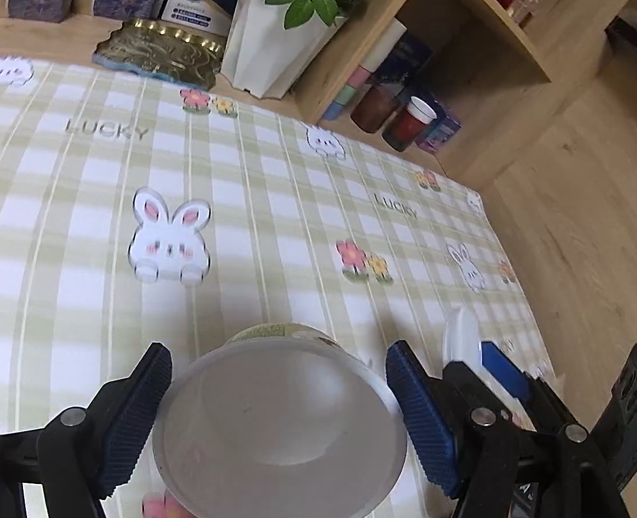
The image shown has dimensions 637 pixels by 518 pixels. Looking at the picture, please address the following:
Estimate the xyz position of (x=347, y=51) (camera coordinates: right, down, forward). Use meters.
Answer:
(0.055, -0.325, 0.492)

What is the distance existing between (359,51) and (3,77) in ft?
1.643

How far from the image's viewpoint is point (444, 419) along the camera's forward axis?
0.073 meters

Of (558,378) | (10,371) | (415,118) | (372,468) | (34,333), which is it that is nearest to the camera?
(372,468)

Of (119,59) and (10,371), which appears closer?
(10,371)

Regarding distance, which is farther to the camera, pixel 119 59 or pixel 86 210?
pixel 119 59

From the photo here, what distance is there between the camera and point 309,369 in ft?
0.331

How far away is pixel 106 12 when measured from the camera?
0.457 metres

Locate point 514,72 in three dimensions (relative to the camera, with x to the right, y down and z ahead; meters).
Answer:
(0.472, -0.422, 0.651)

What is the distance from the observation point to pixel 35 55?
33.1 cm

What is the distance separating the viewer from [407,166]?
2.116 feet

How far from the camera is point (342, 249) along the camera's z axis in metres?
0.403

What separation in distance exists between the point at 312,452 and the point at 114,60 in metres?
0.546

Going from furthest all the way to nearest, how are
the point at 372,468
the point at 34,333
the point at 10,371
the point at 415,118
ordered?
the point at 415,118
the point at 34,333
the point at 10,371
the point at 372,468

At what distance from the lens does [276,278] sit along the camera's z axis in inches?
12.90

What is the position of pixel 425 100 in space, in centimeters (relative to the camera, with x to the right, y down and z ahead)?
(28.3, -39.8, 81.5)

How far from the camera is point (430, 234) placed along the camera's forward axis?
1.803 ft

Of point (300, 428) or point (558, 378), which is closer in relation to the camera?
point (300, 428)

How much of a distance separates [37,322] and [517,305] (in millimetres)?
733

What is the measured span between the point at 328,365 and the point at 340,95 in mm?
591

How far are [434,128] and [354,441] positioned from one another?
82.5 centimetres

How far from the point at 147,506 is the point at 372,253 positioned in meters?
0.358

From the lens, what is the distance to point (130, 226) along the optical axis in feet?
0.878
